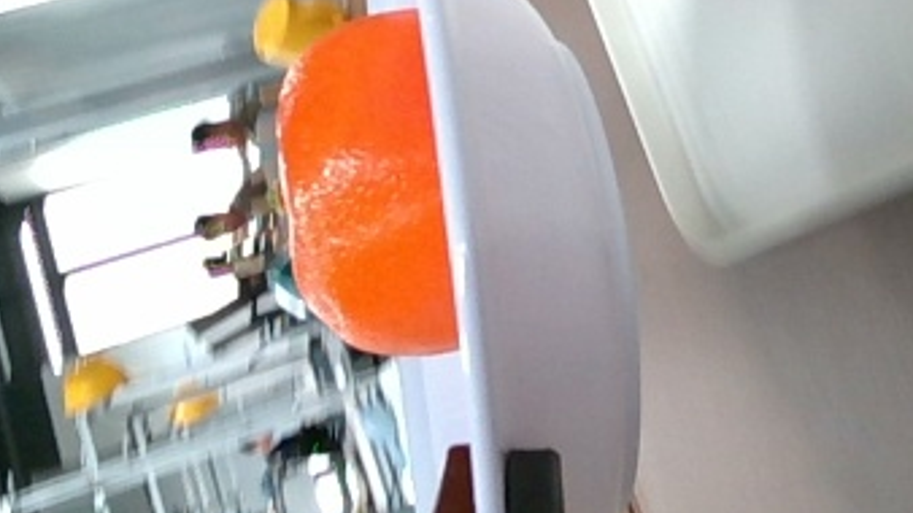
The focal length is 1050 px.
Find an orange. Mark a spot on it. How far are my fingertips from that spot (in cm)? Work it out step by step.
Where the fingertips would meet: pixel (510, 500), depth ≈ 16.4 cm
Orange: pixel (371, 263), depth ≈ 19.6 cm
Forward = object depth − fingertip depth = 19.6 − 16.4 = 3.2 cm
Right of the fingertips ≈ -2.8 cm
Down from the fingertips ≈ -3.3 cm
Total distance = √(forward² + right² + down²) = √(3.2² + (-2.8)² + (-3.3)²) = 5.4 cm
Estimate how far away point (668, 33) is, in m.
0.407
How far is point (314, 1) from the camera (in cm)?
101.9
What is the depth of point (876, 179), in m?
0.302
